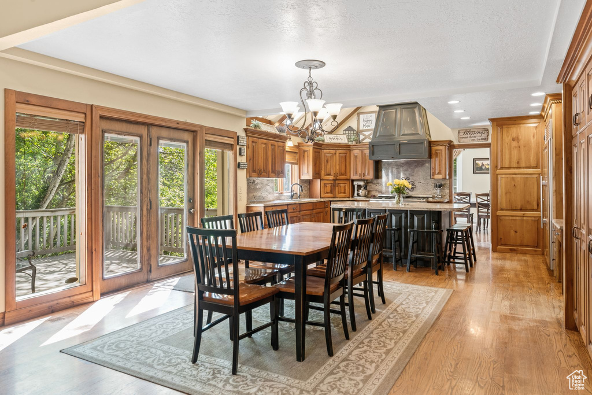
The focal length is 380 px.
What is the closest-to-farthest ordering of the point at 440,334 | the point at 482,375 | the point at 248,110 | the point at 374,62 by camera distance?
the point at 482,375, the point at 440,334, the point at 374,62, the point at 248,110

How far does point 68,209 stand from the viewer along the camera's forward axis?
3.87 m

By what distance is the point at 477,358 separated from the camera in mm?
2646

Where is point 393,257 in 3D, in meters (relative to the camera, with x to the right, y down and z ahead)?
(1.41, 0.87, 5.53)

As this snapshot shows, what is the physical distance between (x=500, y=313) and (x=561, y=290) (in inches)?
50.9

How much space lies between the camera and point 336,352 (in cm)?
275

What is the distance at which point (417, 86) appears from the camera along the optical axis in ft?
15.0

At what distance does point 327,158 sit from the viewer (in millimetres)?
9398

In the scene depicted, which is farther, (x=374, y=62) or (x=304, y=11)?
(x=374, y=62)

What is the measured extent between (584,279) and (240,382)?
2.37 m

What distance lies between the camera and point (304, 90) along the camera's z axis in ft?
15.6

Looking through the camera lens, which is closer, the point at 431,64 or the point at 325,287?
the point at 325,287

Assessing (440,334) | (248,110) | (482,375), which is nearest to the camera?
(482,375)

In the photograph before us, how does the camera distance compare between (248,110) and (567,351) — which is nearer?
(567,351)

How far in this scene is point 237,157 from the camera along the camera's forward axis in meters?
6.05

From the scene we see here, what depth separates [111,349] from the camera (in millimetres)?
2801

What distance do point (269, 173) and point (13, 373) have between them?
5.16 meters

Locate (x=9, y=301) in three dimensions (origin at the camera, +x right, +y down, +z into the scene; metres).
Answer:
(-2.50, 0.91, 3.33)

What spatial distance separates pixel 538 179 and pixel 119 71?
21.1ft

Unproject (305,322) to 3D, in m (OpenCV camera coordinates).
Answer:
(0.07, 0.89, 2.72)

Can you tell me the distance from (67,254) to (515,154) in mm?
6733

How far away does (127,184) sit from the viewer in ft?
14.6

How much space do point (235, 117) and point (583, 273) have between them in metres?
4.82
